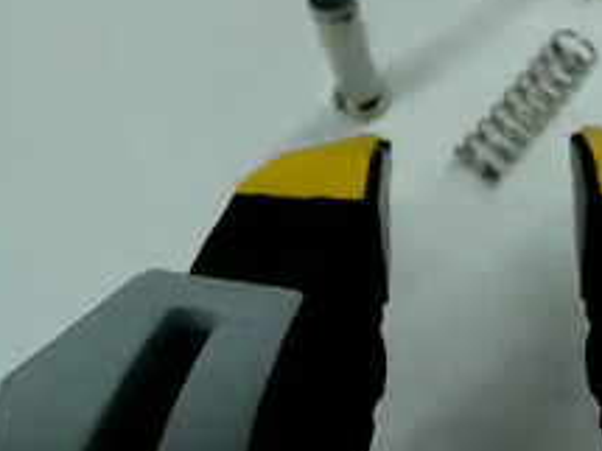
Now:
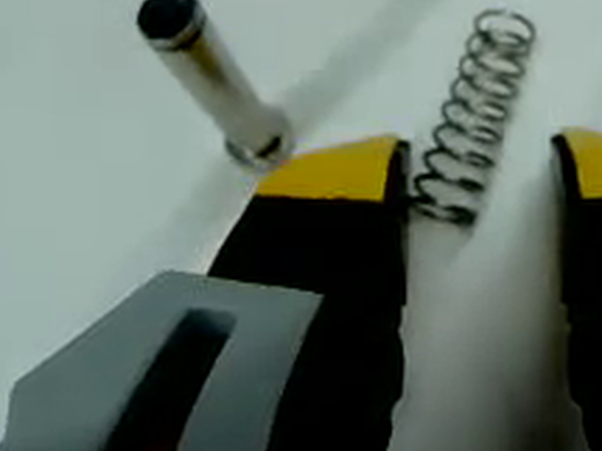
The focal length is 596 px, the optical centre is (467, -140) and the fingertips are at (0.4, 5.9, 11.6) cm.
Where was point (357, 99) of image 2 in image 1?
[441, 81]
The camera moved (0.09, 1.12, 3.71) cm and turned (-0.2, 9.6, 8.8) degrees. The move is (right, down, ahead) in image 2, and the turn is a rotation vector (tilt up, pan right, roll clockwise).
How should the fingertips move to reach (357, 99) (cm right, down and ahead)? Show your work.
Same point in image 1: (441, 81)
Lens distortion: too large to triangulate
Depth ~ 13.3 cm
Right of the camera ~ -2.7 cm
Down from the camera ~ 5.7 cm
Offset = (right, down, depth) - fingertips = (-2.7, 5.7, 13.3) - (0.4, 5.9, 11.6) = (-3.1, -0.2, 1.7) cm
Between the fingers? no
